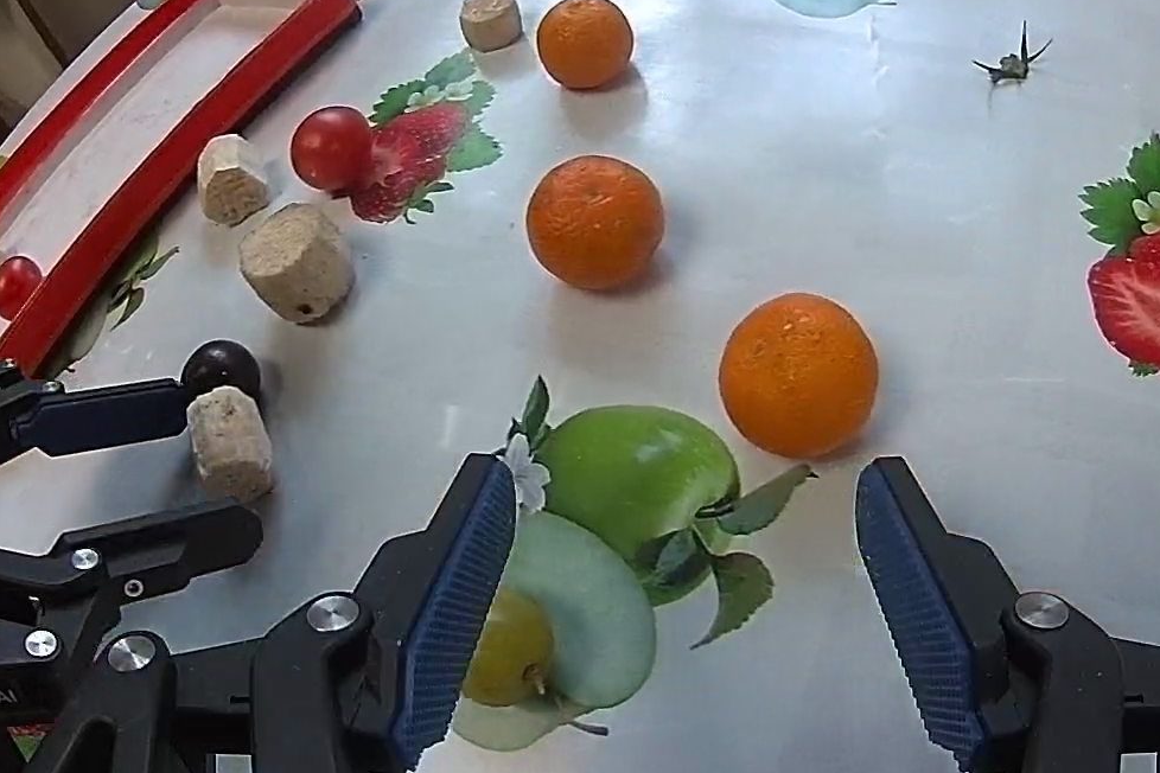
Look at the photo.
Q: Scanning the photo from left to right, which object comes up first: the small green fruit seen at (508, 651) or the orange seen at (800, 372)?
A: the small green fruit
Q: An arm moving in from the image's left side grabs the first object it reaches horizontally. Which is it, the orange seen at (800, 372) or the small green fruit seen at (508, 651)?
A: the small green fruit
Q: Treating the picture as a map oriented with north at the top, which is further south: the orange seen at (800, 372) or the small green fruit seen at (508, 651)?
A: the small green fruit
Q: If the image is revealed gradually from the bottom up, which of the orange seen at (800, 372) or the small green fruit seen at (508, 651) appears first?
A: the small green fruit
